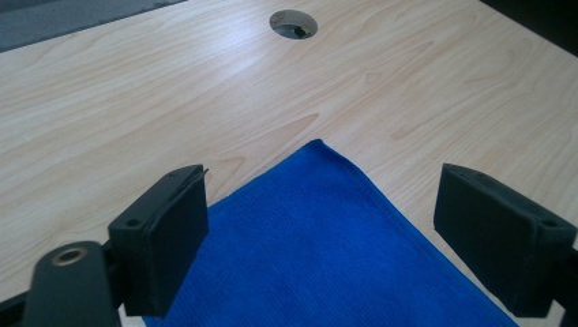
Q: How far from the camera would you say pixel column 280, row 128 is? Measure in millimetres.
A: 225 millimetres.
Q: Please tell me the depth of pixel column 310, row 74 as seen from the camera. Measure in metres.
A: 0.262 metres.
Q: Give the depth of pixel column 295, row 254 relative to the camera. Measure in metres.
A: 0.171 metres.
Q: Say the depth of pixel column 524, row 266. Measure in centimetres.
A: 6.6 centimetres.
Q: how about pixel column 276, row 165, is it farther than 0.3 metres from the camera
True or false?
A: False.
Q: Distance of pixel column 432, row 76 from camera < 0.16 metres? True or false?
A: False.
